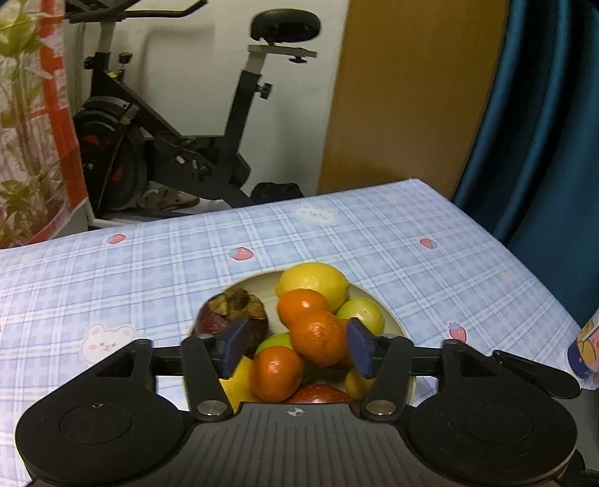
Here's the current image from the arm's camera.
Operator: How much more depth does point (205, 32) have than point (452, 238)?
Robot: 44.0 centimeters.
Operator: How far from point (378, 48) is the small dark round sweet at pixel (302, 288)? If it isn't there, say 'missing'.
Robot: missing
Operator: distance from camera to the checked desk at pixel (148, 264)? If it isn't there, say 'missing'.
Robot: 30.6 centimeters.
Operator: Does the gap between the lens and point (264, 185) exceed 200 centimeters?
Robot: No.
